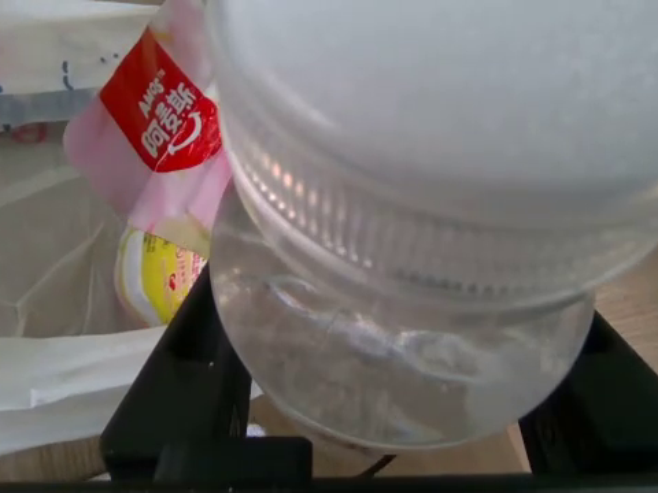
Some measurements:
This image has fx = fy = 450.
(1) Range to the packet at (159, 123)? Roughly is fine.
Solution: 11 cm.
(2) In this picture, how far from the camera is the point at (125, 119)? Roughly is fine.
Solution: 10 cm.
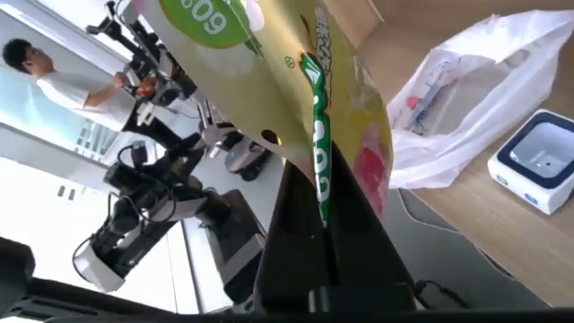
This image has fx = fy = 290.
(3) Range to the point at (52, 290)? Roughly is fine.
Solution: 35 cm.
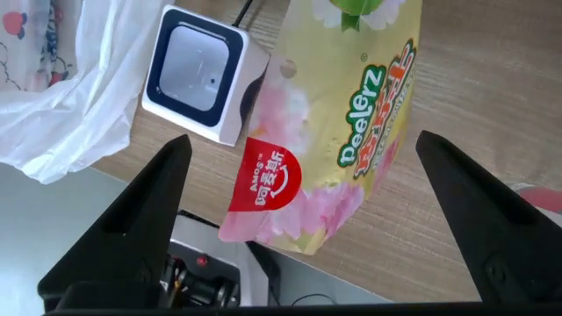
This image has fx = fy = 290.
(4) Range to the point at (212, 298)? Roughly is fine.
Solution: 95 cm.
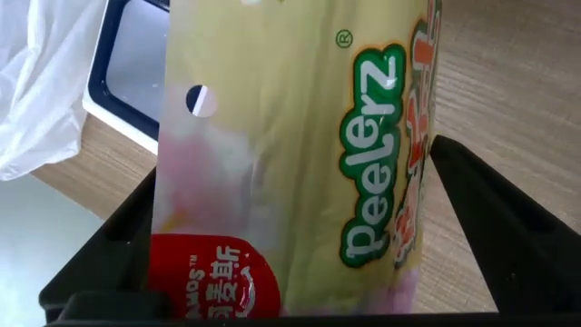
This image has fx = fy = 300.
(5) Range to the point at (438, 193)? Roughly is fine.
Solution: 20 cm.
